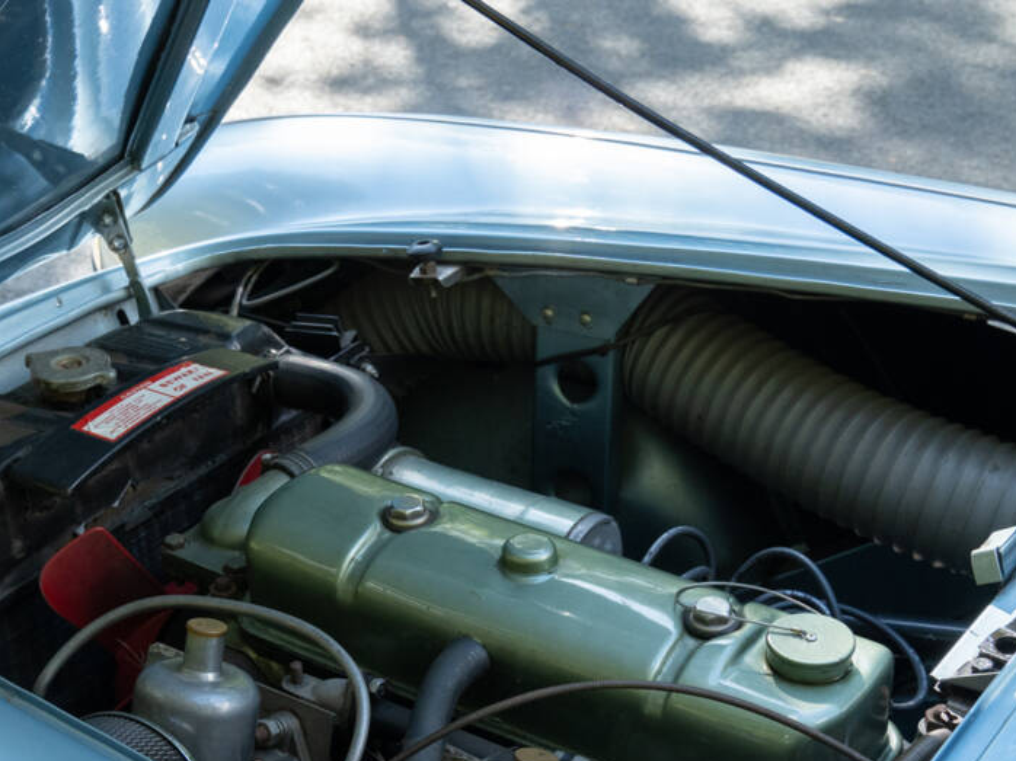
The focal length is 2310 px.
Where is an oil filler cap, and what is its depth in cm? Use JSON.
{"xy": [810, 648], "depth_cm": 152.5}
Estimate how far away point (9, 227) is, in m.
1.792
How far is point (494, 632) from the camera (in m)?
1.581
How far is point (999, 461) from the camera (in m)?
1.831
